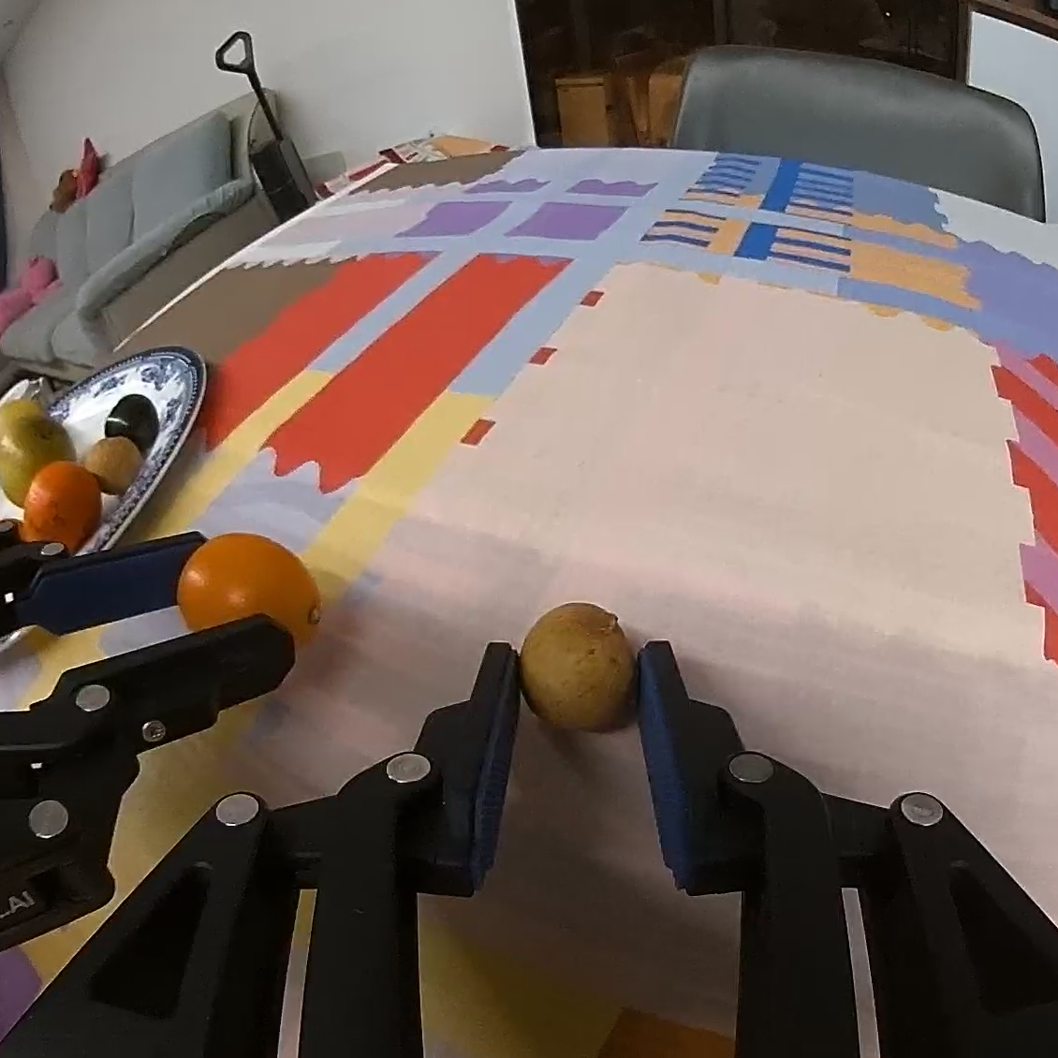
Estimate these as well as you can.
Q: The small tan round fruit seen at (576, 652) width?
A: Around 2.3 centimeters across.
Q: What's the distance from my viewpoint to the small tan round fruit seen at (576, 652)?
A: Estimated at 11.2 centimeters.
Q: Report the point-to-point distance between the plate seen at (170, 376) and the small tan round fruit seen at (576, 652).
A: 28.0 centimeters or so.
